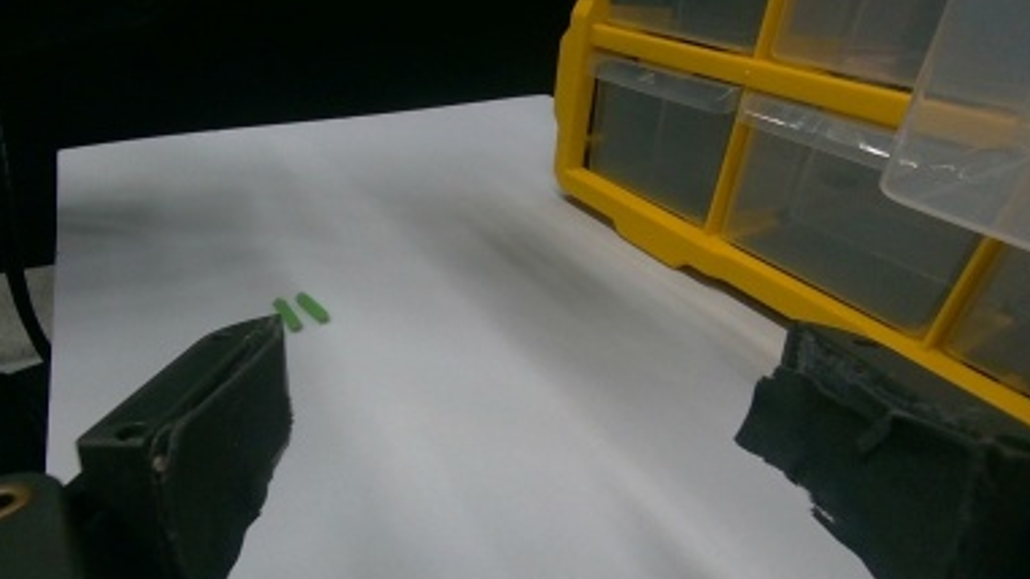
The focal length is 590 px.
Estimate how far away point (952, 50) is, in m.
0.135
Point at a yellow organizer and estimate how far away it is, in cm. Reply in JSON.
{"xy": [763, 144], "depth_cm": 29.5}
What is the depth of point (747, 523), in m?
0.204
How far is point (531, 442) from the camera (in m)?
0.235
